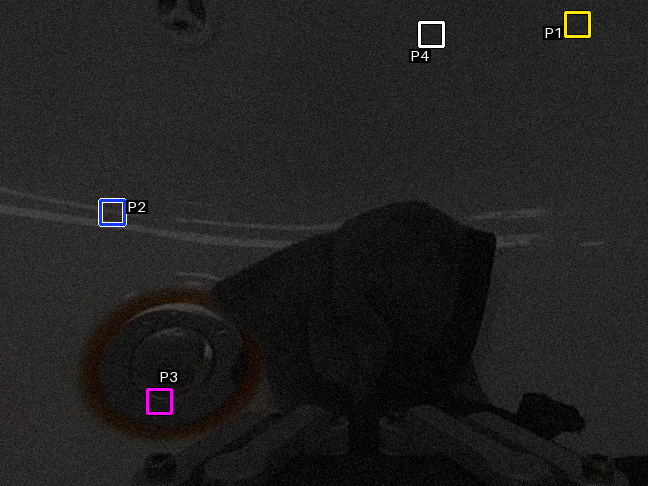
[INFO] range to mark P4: 243 millimetres.
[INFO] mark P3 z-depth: 260 millimetres.
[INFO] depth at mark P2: 296 millimetres.
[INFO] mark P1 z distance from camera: 235 millimetres.
